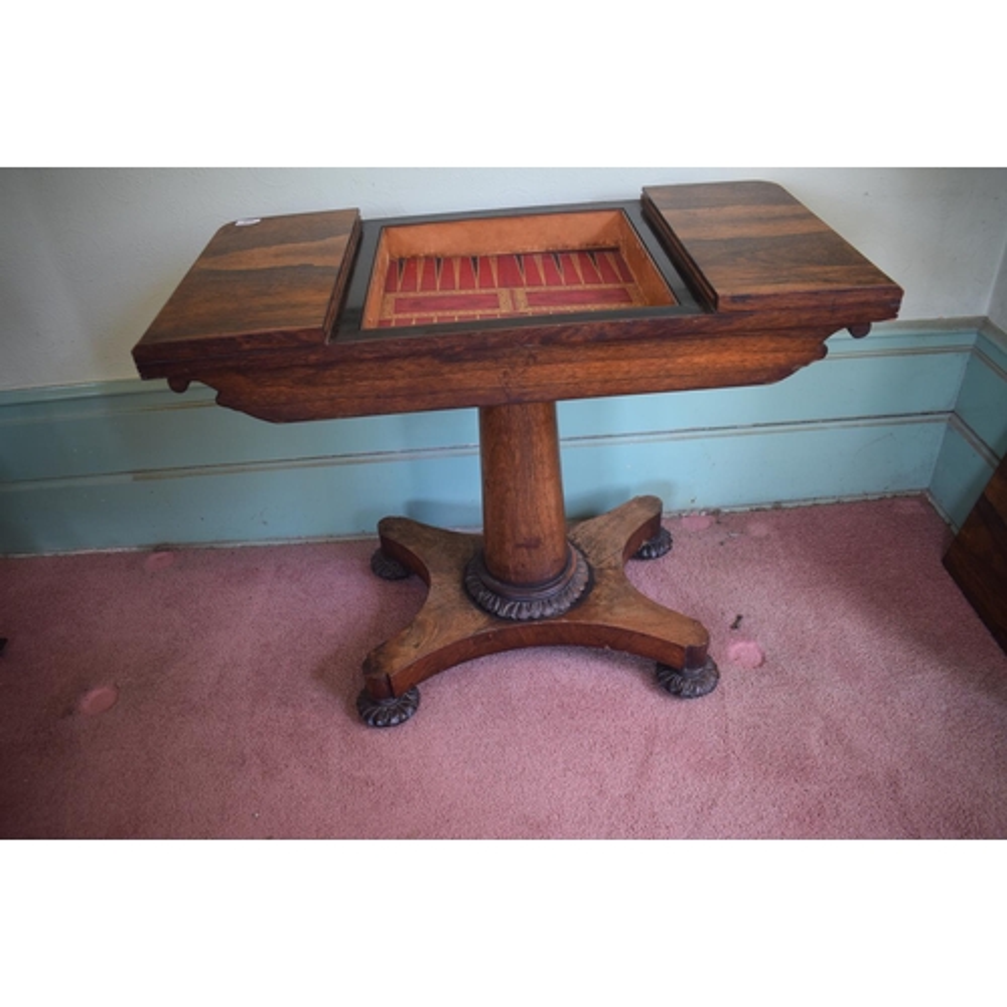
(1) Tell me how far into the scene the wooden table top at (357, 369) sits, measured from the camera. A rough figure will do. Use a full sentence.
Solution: The camera sees the wooden table top at (357, 369) at a depth of 151 cm.
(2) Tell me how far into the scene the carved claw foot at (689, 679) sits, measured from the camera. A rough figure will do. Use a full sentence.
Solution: The camera sees the carved claw foot at (689, 679) at a depth of 185 cm.
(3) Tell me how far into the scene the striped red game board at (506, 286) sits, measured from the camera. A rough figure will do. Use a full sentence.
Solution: The camera sees the striped red game board at (506, 286) at a depth of 168 cm.
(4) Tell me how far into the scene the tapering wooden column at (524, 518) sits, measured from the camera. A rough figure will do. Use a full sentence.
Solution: The camera sees the tapering wooden column at (524, 518) at a depth of 183 cm.
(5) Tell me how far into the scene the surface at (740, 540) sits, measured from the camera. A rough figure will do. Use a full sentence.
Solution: The camera sees the surface at (740, 540) at a depth of 217 cm.
